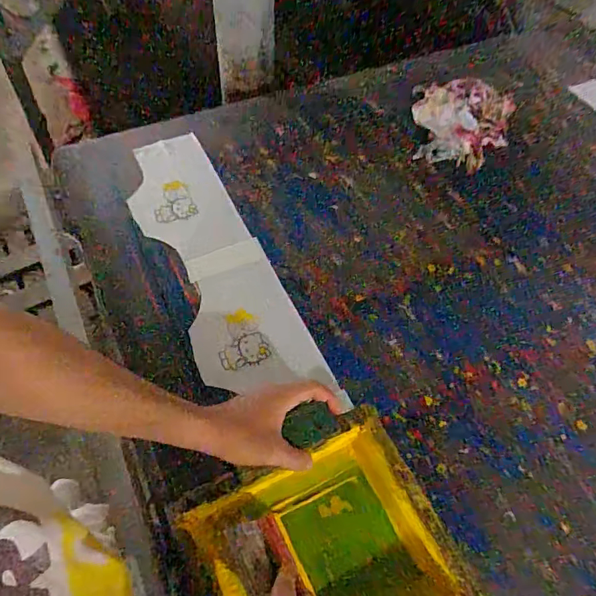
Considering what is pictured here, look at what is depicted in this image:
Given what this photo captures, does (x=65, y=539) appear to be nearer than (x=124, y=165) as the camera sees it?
Yes

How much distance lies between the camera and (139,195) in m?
0.75

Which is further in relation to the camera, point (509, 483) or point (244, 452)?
point (509, 483)

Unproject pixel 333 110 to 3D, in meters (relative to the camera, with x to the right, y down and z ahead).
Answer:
(0.073, -0.379, 0.943)

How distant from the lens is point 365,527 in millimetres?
520

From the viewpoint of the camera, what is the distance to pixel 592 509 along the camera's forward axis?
54.5 centimetres

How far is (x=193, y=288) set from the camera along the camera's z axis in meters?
0.68

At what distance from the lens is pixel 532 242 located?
2.640 feet

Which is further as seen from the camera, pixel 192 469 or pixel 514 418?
pixel 514 418

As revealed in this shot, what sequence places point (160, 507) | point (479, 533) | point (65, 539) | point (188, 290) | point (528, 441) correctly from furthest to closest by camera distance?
1. point (188, 290)
2. point (528, 441)
3. point (479, 533)
4. point (160, 507)
5. point (65, 539)

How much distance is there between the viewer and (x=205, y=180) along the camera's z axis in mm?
795

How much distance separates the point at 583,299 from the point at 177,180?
67.8 cm

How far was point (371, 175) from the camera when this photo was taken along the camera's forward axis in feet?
2.82

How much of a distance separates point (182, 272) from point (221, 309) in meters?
0.09

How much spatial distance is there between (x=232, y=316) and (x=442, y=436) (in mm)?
319

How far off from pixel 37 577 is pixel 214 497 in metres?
0.21

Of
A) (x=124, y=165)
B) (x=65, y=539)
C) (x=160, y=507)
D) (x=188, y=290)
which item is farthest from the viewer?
(x=124, y=165)

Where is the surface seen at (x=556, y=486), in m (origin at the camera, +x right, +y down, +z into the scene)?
(0.312, 0.227, 0.561)

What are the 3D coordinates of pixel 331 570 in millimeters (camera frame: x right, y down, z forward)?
(35, 292, 498)

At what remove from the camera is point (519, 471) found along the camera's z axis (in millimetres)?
571

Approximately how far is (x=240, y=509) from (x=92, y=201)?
511mm

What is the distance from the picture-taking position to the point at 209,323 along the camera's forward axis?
646mm

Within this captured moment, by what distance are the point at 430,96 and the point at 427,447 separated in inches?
26.56
